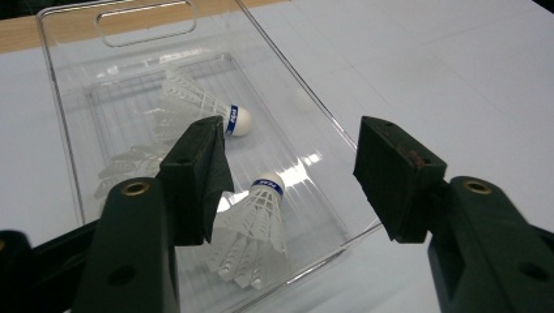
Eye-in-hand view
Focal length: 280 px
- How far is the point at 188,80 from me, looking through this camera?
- 224 mm
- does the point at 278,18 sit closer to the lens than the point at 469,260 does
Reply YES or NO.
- NO
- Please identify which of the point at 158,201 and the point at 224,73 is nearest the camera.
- the point at 158,201
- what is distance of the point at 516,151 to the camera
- 294 mm
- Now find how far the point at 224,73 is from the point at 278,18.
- 130 mm
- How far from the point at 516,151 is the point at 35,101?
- 479 mm
